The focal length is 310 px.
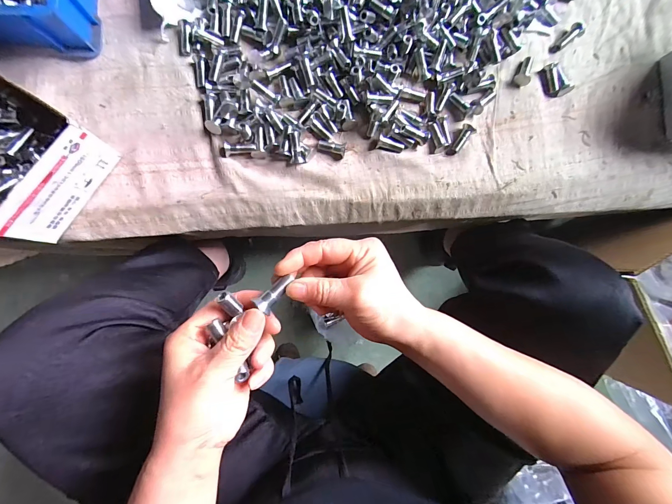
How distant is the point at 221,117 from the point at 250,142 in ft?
0.140

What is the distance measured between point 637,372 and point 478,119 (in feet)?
1.559

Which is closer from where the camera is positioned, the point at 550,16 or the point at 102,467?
the point at 102,467

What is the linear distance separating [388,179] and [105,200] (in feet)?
1.118

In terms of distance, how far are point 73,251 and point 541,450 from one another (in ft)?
1.959

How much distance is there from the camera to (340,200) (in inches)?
15.11

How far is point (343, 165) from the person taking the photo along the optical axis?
390mm

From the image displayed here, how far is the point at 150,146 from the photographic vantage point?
14.64 inches

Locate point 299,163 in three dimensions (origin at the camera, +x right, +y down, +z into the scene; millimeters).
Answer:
(-45, -108, 377)

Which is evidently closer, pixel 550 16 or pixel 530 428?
pixel 530 428

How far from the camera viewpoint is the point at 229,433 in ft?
0.750

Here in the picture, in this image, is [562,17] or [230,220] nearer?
[230,220]

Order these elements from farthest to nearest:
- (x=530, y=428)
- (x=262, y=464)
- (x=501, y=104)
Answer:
(x=501, y=104)
(x=262, y=464)
(x=530, y=428)

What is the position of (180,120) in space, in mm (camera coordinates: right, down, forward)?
(-189, -160, 376)

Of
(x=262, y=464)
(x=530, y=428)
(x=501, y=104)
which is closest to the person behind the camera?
(x=530, y=428)

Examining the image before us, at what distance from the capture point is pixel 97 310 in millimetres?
274

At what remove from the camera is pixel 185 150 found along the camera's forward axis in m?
0.374

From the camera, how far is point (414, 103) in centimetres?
40.1

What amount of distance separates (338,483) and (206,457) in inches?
6.17

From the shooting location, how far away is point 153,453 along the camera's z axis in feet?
0.654

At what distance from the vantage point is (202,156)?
37.7cm

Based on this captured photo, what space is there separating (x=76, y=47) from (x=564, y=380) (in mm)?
612

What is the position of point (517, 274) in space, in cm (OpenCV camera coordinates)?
(17.9, 2.3, 30.4)
